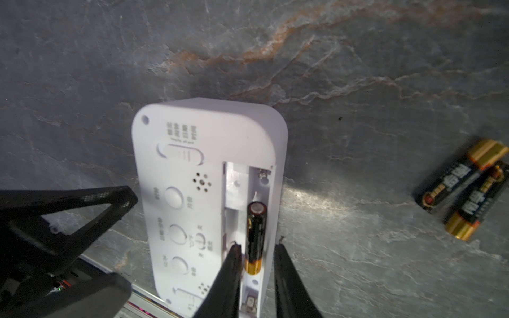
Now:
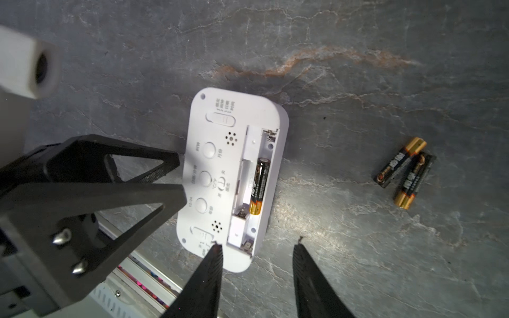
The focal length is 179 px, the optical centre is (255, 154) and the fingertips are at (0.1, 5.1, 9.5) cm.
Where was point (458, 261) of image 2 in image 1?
out of view
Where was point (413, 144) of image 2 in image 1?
[484, 152]
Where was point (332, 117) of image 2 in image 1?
[352, 117]
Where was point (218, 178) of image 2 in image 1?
[195, 235]
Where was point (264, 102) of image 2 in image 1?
[245, 124]
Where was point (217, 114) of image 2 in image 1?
[173, 147]
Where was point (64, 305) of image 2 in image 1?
out of view
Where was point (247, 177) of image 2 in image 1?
[237, 227]
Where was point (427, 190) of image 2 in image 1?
[497, 210]
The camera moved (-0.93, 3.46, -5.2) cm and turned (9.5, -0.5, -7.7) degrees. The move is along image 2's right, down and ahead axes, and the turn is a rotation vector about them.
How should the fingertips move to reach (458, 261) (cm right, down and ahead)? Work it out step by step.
Match in image 1: out of view, so can't triangulate
Estimated depth ≈ 14.0 cm
Right of the camera ≈ 15.9 cm
Down from the camera ≈ 7.8 cm
Offset = (right, down, depth) − fingertips = (15.9, 7.8, 14.0) − (0.1, 5.1, 9.5) = (15.8, 2.7, 4.5) cm
Between the fingers? no
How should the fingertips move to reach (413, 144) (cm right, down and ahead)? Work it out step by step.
Match in image 1: (484, 152)
Lens distortion: small
Corrected for the turn = (484, 152) rotated by (-9.5, 0.5, 7.7) degrees = (491, 214)
Shift in x = 491 − 413 = 78 px
Pixels from centre = 491 − 255 = 236 px
Depth = (focal length × move right − pixels from centre × move ahead) / shift = (179 × (-0.93) − 236 × (-5.2)) / 78 = (-166.47 − (-1227.2)) / 78 = 1060.73 / 78 = 13.6 cm
Right of the camera = (x − centre x) × depth / focal length = (413 − 255) × 13.6 / 179 = 12.0 cm
Down from the camera = (y − centre y) × depth / focal length = (144 − 154) × 13.6 / 179 = -0.8 cm
Offset = (right, down, depth) − fingertips = (12.0, -0.8, 13.6) − (0.1, 5.1, 9.5) = (11.9, -5.9, 4.1) cm
Between the fingers? no
